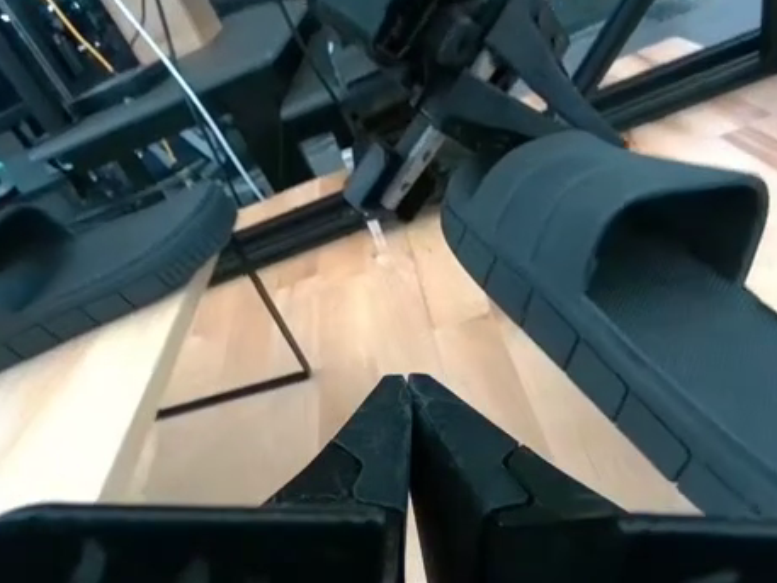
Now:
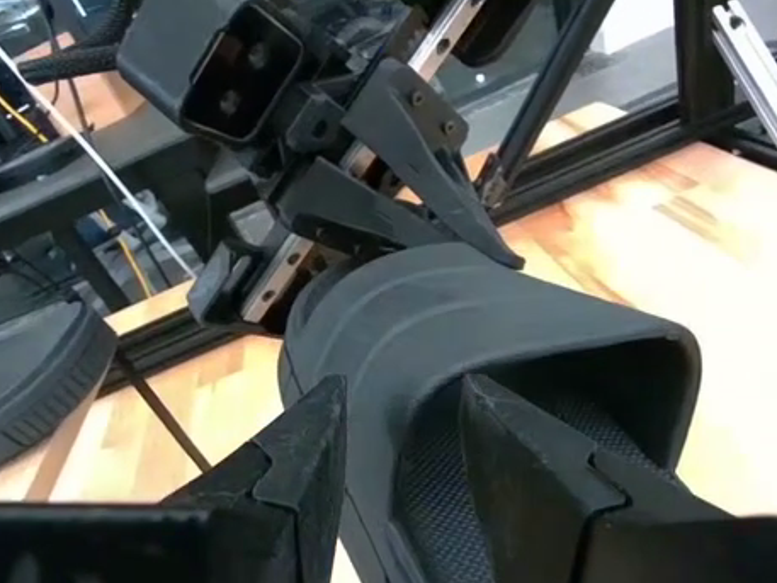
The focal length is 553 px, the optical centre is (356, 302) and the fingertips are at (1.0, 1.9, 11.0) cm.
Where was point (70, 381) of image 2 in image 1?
[206, 238]
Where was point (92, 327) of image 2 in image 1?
[221, 198]
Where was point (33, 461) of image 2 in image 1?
[174, 302]
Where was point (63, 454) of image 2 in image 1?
[194, 305]
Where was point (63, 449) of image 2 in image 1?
[194, 300]
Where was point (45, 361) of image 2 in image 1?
[188, 217]
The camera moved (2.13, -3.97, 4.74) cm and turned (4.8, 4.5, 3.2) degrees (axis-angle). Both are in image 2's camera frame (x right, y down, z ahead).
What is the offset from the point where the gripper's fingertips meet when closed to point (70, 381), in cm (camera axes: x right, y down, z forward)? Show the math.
Same point in image 1: (206, 238)
Lens distortion: small
Without the rotation = (206, 238) rotated by (-4.8, -4.5, -3.2) degrees = (157, 293)
Parallax in y = 293 - 381 = -88 px
Pixels from centre = 293 - 302 = -9 px
Depth = (focal length · move down - pixels from centre · move ahead) / parallax = (553 · (-3.97) - (-9) · 4.74) / (-88) = (-2195.41 - (-42.66)) / (-88) = -2152.75 / (-88) = 24.5 cm
Right of the camera = (x - centre x) · depth / focal length = (70 - 356) · 24.5 / 553 = -12.7 cm
Down from the camera = (y - centre y) · depth / focal length = (381 - 302) · 24.5 / 553 = 3.5 cm
From the fingertips = (right, down, depth) - fingertips = (-12.7, 3.5, 24.5) - (1.0, 1.9, 11.0) = (-13.7, 1.6, 13.5) cm
Between the fingers? no
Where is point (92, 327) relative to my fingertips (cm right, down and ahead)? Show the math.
Same point in image 1: (221, 198)
Lens distortion: small
Without the rotation = (221, 198) rotated by (-4.8, -4.5, -3.2) degrees = (171, 252)
Parallax in x = 171 - 92 = 79 px
Pixels from centre = 171 - 356 = -185 px
Depth = (focal length · move right - pixels from centre · move ahead) / parallax = (553 · 2.13 - (-185) · 4.74) / 79 = (1177.89 - (-876.9)) / 79 = 2054.79 / 79 = 26.0 cm
Right of the camera = (x - centre x) · depth / focal length = (92 - 356) · 26.0 / 553 = -12.4 cm
Down from the camera = (y - centre y) · depth / focal length = (327 - 302) · 26.0 / 553 = 1.2 cm
From the fingertips = (right, down, depth) - fingertips = (-12.4, 1.2, 26.0) - (1.0, 1.9, 11.0) = (-13.4, -0.7, 15.0) cm
Between the fingers? no
